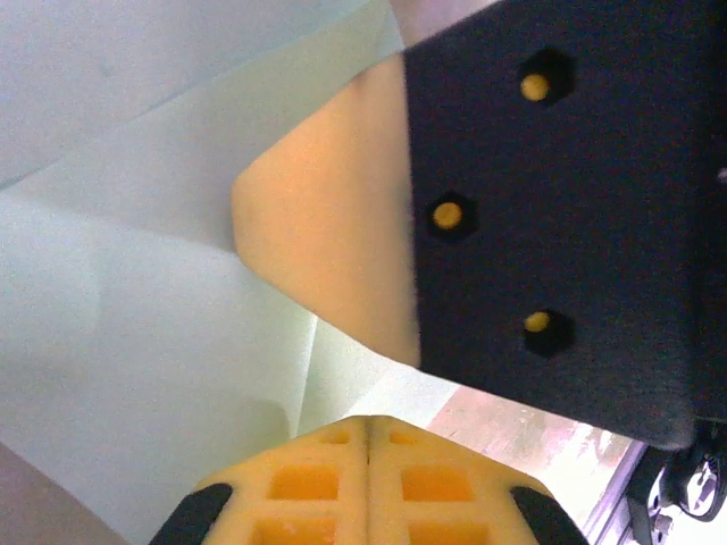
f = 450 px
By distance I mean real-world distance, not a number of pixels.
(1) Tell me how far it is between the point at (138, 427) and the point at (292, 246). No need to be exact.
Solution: approximately 0.04m
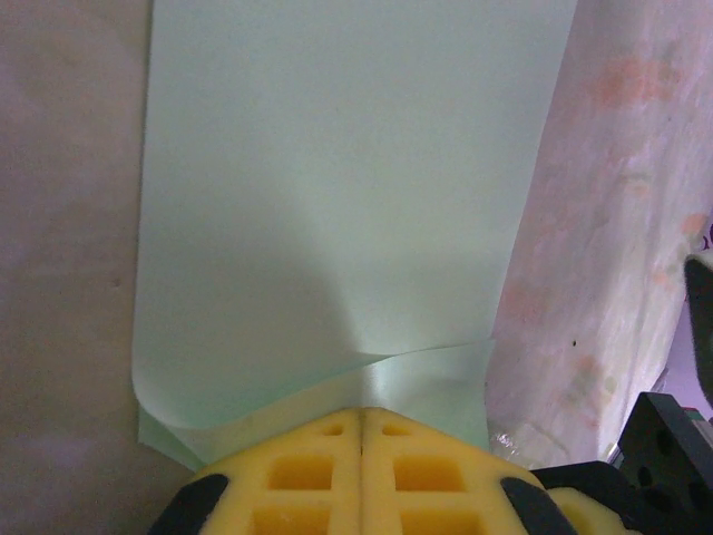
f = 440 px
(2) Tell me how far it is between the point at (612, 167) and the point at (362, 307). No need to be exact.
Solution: approximately 0.15m
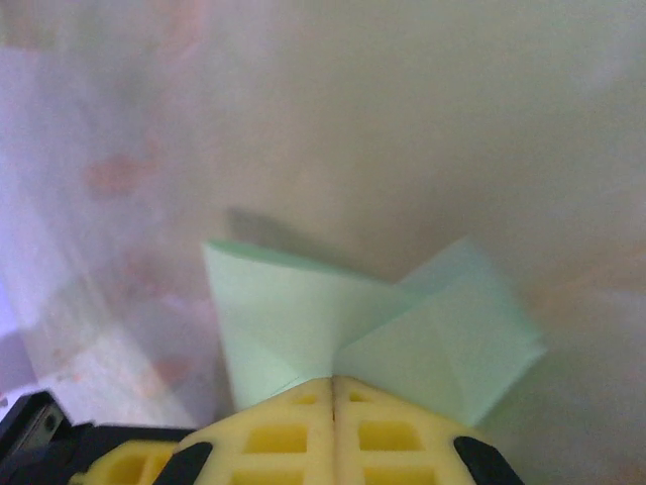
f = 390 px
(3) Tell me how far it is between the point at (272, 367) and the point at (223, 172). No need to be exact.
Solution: approximately 0.06m
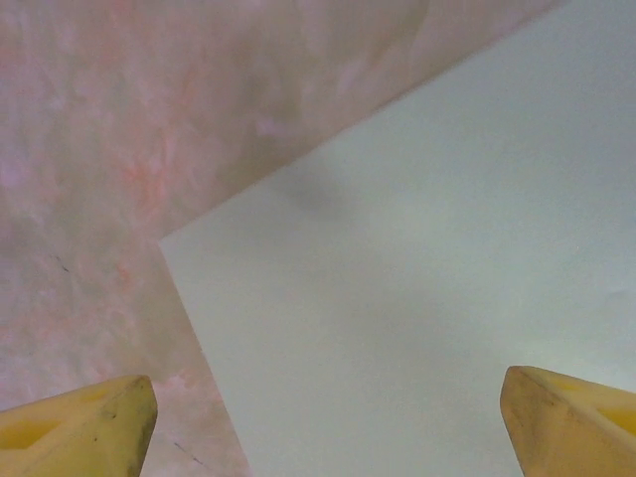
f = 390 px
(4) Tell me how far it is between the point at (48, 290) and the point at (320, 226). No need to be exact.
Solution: approximately 0.18m
